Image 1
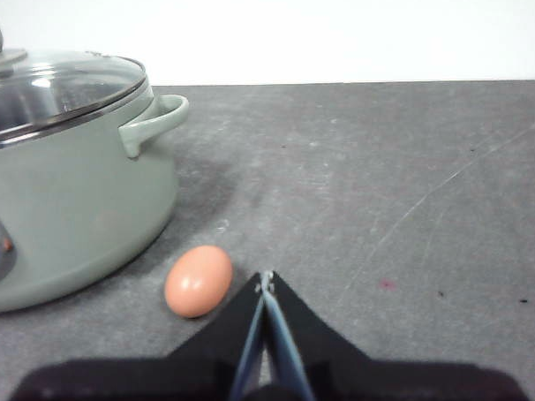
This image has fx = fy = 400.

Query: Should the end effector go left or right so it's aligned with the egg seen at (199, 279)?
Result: left
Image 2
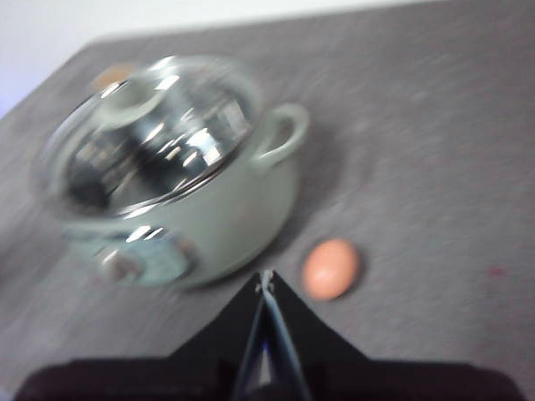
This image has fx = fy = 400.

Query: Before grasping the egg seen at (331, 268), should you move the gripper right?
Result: Yes
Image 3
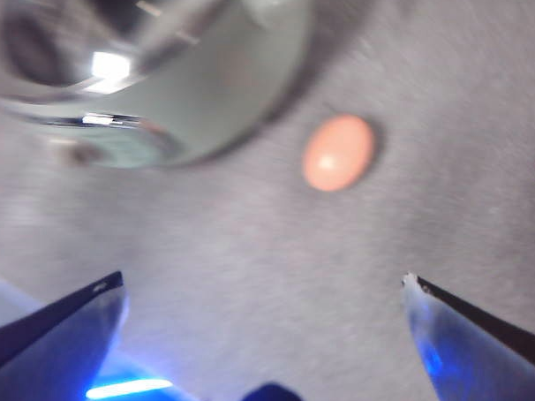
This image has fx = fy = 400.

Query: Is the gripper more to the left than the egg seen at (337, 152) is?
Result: Yes
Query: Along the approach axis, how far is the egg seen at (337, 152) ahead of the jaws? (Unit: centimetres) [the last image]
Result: 16.1
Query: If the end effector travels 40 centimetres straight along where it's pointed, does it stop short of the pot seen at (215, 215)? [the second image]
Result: No
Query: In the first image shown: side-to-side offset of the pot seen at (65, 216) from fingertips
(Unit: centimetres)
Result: left by 13.3
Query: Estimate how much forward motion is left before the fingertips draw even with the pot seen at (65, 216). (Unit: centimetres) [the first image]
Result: 13.1
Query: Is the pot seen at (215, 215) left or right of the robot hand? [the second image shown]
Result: left
